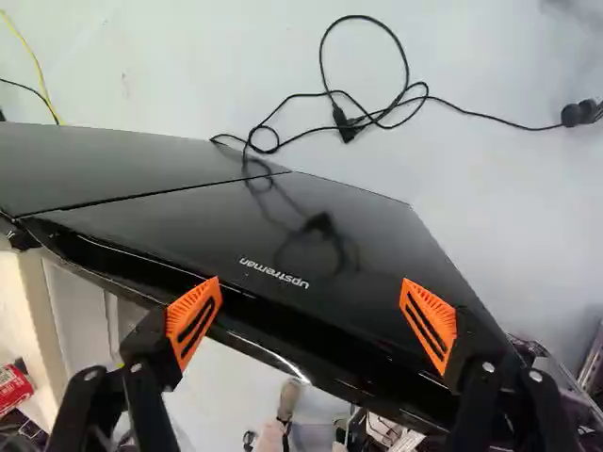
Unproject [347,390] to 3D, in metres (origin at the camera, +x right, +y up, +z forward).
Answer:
(0.025, -0.104, 0.151)

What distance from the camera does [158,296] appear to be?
0.179 metres

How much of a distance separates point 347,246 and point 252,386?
1.486 meters

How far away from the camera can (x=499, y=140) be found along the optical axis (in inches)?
28.99

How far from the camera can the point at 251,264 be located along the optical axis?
8.28 inches

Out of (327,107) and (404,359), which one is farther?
(327,107)

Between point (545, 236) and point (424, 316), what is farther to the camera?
point (545, 236)

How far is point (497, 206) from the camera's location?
2.611 ft

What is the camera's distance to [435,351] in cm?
13.1

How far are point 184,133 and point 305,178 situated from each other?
2.165 ft

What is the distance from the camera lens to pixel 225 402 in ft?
4.968

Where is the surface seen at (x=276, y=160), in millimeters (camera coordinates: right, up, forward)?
(-143, 316, 945)

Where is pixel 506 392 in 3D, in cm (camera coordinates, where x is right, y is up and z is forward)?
(8.9, -7.1, 10.0)

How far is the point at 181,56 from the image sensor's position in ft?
3.002

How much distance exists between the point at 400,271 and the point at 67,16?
1.844m

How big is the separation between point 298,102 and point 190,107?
19.32 inches

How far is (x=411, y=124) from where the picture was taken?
0.787 m

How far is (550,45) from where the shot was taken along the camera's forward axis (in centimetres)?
62.6

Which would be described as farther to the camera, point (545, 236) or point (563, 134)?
point (545, 236)

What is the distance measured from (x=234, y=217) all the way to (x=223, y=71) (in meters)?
0.897

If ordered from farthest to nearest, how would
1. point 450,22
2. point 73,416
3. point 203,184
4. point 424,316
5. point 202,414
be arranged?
point 202,414, point 450,22, point 203,184, point 424,316, point 73,416

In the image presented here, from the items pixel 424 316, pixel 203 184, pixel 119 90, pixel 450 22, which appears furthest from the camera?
pixel 119 90

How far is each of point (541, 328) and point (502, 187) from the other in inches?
23.82
